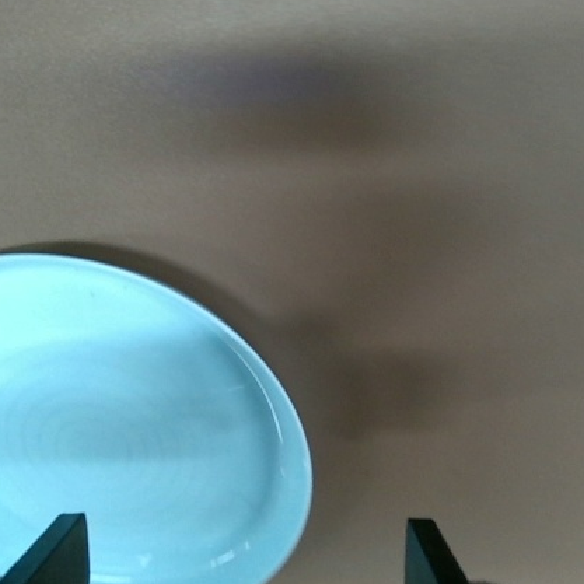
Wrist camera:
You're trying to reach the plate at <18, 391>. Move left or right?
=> left
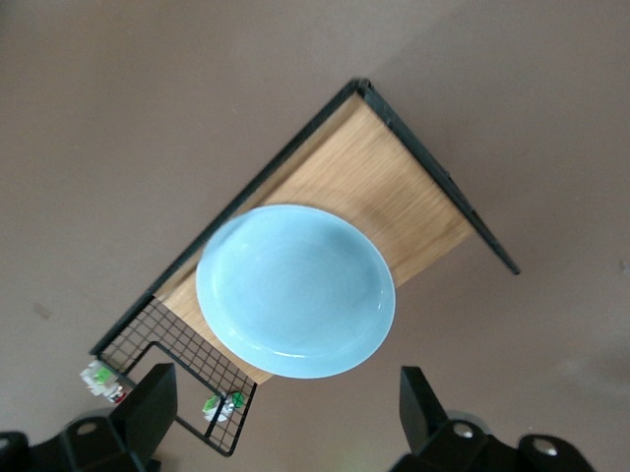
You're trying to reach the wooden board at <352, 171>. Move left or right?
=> right
